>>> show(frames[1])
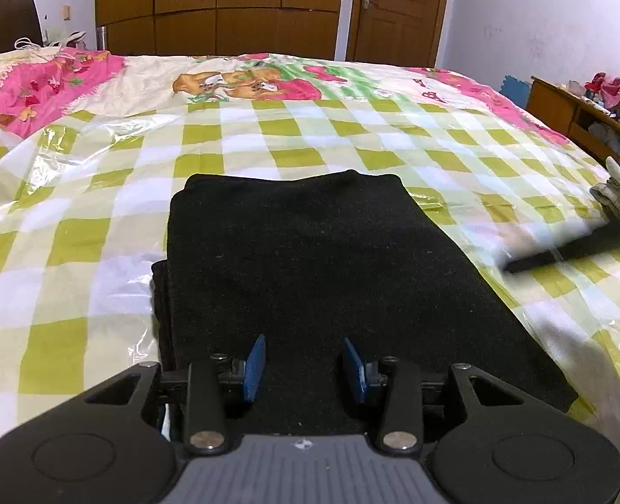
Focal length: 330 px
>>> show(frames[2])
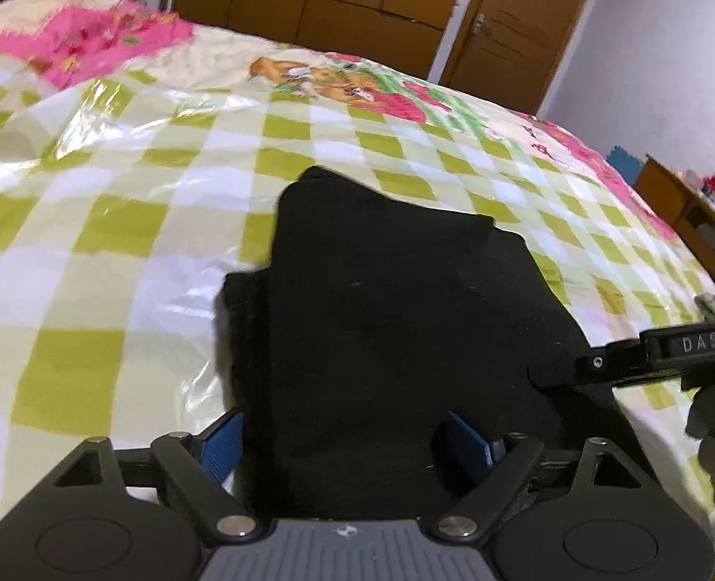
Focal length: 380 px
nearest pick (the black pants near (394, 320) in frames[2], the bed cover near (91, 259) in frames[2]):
black pants
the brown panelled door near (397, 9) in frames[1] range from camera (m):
2.32
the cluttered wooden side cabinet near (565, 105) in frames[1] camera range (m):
1.18
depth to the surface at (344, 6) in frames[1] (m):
2.26
